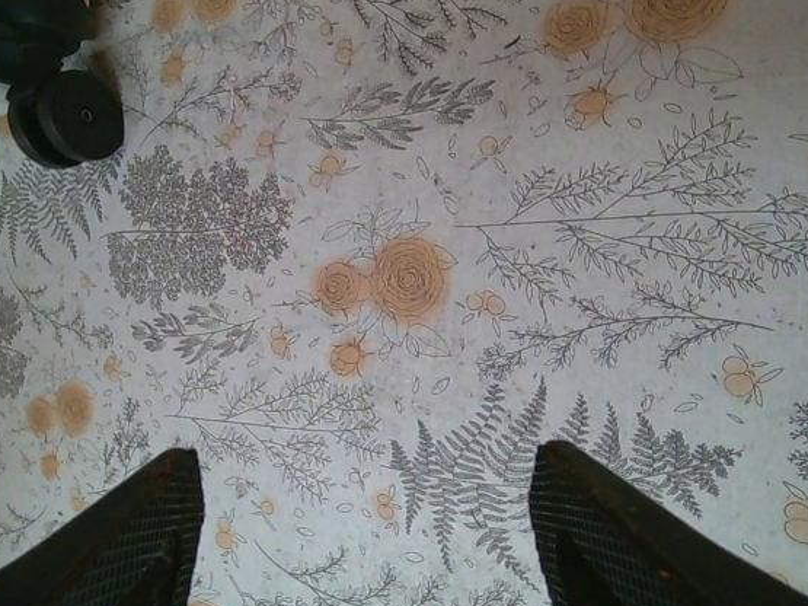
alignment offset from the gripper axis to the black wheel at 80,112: 7 inches left, then 0 inches up
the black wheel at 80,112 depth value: 14 inches
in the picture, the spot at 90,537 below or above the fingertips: below
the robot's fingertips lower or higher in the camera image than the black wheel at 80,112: lower
